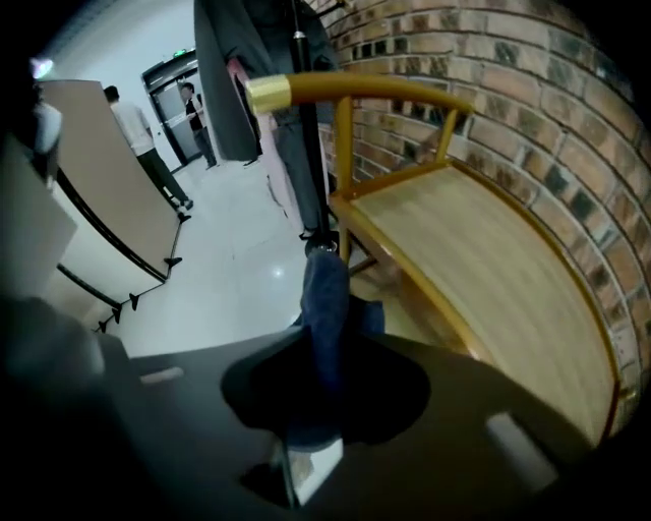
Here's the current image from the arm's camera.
What's the depth of the spot at <333, 206> in this frame? (Unit: inches) Answer in JSON.
=> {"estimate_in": 6.9}
Checking: how far is the spot at <273, 251> from my camera right now? (Unit: inches) Answer in JSON.
=> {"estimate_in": 38.9}
Estimate the distance from the camera to the spot at <432, 197>. (Unit: inches) Answer in JSON.
=> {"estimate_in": 7.0}
What's the depth to the spot at <318, 364>? (Unit: inches) Answer in JSON.
=> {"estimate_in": 3.4}
How far does the spot at <273, 251> sit from the spot at <231, 142>? (Unit: inches) Answer in JSON.
=> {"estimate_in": 30.0}
For the spot at <222, 249> and the spot at <219, 300>, how much farther from the camera is the first? (Unit: inches) Answer in JSON.
=> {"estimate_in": 9.2}
Distance between the spot at <318, 364> and the spot at <222, 249> please
(Unit: inches) Answer in JSON.
=> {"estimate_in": 48.5}
